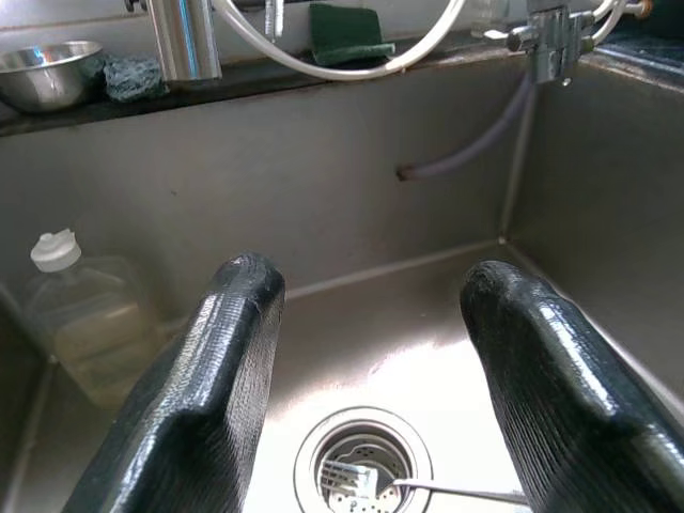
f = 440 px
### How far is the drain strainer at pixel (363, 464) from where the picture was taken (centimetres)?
33.8 centimetres

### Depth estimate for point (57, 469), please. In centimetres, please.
33.4 centimetres

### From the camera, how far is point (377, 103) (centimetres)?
37.8 centimetres

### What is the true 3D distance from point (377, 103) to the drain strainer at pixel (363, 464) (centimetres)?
29.9 centimetres

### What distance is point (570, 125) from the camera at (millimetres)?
382 millimetres

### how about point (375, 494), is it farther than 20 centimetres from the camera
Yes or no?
yes

